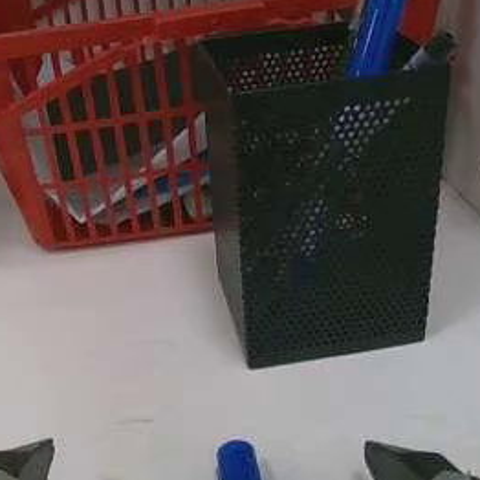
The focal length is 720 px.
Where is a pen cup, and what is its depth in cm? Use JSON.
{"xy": [323, 158], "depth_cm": 23.6}
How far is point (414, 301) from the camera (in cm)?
27.2
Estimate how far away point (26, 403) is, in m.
0.28
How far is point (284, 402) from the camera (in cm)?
26.3
